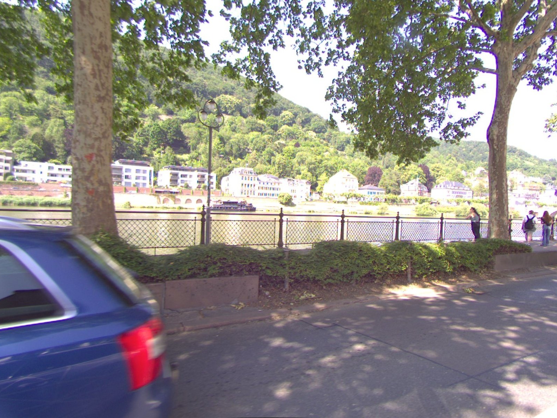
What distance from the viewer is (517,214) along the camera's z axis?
1656 centimetres

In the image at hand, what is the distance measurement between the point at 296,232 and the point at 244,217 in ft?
6.01

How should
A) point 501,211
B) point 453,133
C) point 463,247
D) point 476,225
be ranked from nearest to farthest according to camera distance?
1. point 463,247
2. point 501,211
3. point 453,133
4. point 476,225

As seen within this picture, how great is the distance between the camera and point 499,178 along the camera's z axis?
36.2ft

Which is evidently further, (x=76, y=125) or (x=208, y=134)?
(x=208, y=134)

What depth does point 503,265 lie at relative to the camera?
9.63 metres

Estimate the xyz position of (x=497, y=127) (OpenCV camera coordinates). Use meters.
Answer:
(6.90, -2.46, 10.95)

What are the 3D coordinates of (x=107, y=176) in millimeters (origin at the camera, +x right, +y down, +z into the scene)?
(-2590, -478, 5140)

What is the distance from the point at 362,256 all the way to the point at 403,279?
1.36 m

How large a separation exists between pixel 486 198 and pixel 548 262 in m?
2.54

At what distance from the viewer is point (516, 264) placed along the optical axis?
32.7 ft

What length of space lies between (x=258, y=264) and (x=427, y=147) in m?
12.7

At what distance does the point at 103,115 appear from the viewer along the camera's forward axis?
5.02m

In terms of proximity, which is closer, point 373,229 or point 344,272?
point 344,272

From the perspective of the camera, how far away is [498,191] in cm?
1108

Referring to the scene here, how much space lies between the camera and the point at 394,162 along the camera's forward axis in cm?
1555

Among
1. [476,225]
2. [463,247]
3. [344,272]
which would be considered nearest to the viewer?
[344,272]

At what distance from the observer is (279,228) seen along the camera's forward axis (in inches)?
414

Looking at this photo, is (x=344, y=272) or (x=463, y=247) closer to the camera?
(x=344, y=272)

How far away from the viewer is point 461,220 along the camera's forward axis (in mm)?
15717

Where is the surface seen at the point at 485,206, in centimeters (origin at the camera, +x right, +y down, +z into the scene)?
(677, -9, 1133)

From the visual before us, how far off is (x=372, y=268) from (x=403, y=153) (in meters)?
9.55

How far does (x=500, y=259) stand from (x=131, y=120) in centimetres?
1084
